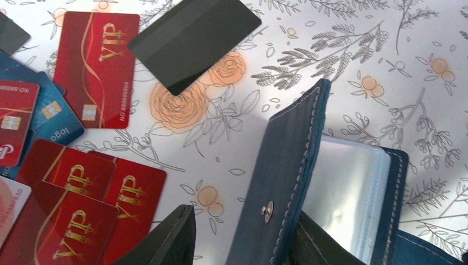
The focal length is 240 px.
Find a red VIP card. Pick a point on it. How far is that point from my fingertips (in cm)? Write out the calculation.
Where the fingertips would meet: at (239, 218), depth ≈ 9.5 cm
Red VIP card: at (60, 233), depth ≈ 14.1 cm
Forward = object depth − fingertip depth = 14.1 − 9.5 = 4.6 cm
Right of the fingertips ≈ -10.6 cm
Down from the fingertips ≈ 2.6 cm
Distance = √(forward² + right² + down²) = √(4.6² + (-10.6)² + 2.6²) = 11.8 cm
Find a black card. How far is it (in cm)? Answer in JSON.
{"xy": [184, 42], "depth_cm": 17.0}
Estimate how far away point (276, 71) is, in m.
0.170
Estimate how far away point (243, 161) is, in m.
0.157
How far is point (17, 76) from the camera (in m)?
0.158
